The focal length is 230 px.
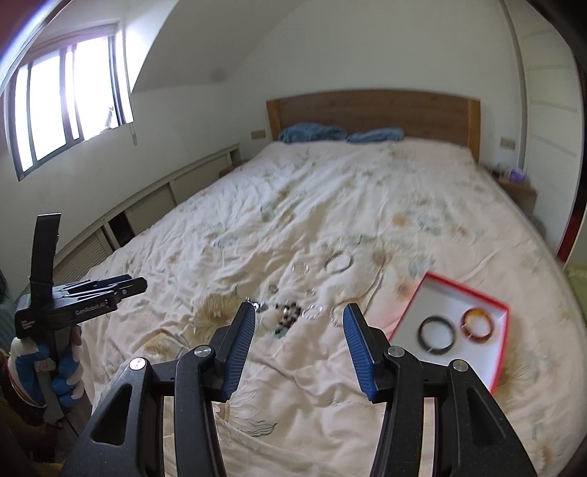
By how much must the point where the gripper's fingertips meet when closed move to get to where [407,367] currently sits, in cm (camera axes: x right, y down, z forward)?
(3.9, 0.7, -6.1)

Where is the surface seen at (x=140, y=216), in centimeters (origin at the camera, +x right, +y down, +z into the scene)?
(-117.5, -25.1, 136.6)

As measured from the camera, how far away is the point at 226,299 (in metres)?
0.47

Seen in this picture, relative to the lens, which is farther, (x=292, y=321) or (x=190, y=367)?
(x=292, y=321)

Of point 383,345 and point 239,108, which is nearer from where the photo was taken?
point 383,345

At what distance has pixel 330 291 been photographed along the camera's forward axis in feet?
1.52

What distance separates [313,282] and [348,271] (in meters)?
0.08

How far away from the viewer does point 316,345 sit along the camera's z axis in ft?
1.21

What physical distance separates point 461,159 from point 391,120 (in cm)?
67.7

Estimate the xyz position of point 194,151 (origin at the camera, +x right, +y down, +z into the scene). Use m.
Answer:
(-0.917, -0.868, 1.713)

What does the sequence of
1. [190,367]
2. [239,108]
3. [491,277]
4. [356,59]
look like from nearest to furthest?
[190,367]
[491,277]
[356,59]
[239,108]

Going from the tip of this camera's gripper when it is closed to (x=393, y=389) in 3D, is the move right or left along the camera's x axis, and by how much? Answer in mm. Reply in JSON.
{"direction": "right", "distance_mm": 32}

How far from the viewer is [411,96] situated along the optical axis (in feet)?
4.28

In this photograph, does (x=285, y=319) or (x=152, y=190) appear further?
(x=152, y=190)

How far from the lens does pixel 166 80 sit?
1193 mm

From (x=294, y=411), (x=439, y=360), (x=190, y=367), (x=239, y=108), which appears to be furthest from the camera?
(x=239, y=108)

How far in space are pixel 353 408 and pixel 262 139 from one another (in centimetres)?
231.1

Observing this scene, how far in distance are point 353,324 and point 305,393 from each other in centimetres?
26.4

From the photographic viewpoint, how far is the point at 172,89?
128.3cm

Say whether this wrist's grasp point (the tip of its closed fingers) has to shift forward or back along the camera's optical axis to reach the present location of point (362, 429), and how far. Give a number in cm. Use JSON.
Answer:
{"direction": "forward", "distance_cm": 9.9}

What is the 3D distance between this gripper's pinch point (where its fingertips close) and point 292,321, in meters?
0.30

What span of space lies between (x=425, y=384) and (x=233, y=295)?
465 millimetres

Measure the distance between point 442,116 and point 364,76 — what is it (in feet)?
2.30

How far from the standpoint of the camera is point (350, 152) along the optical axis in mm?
1316

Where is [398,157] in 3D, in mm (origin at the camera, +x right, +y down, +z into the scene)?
(586, -547, 1170)

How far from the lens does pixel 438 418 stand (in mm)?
52

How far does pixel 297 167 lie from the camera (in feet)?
4.12
